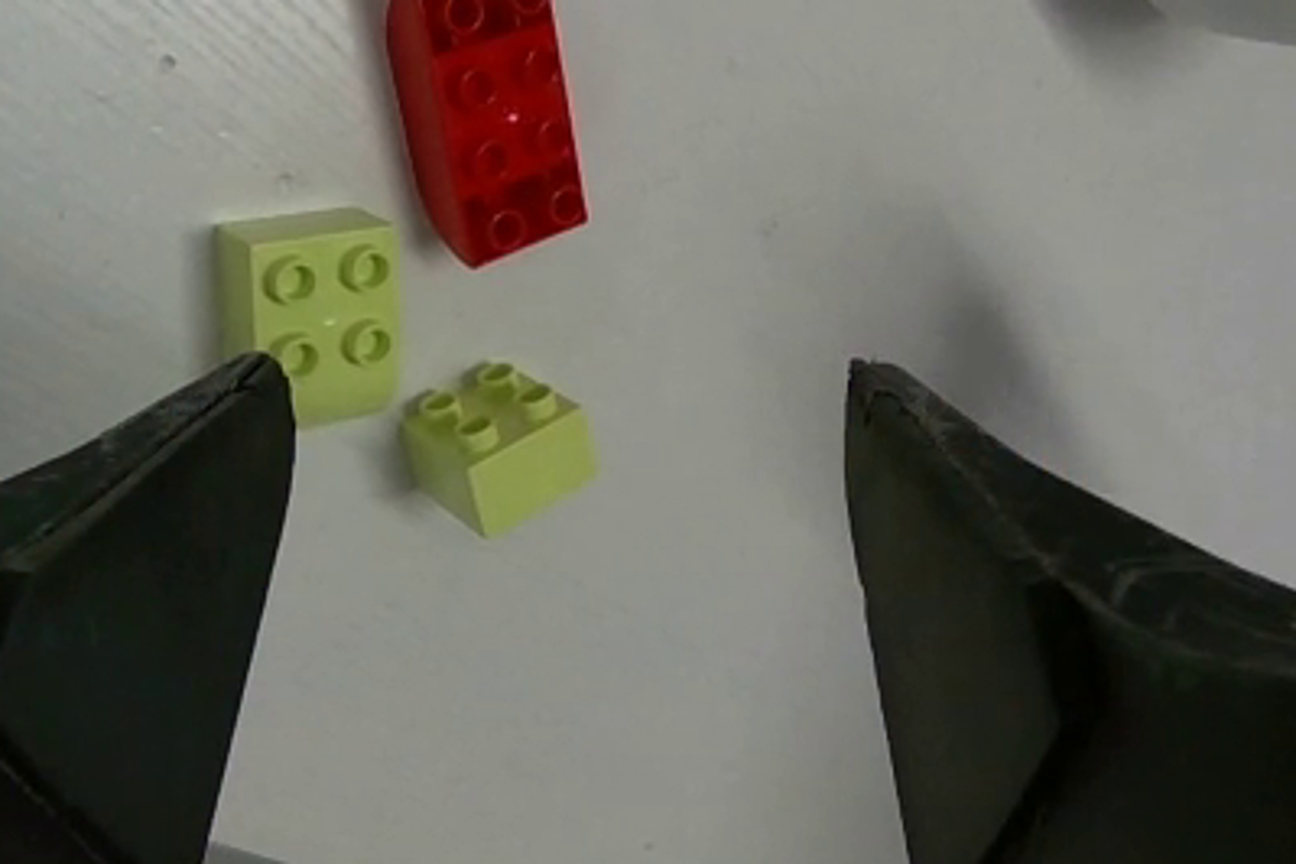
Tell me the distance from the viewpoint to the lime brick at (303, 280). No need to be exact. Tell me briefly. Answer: 25 cm from the camera.
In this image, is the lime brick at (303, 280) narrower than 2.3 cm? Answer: No
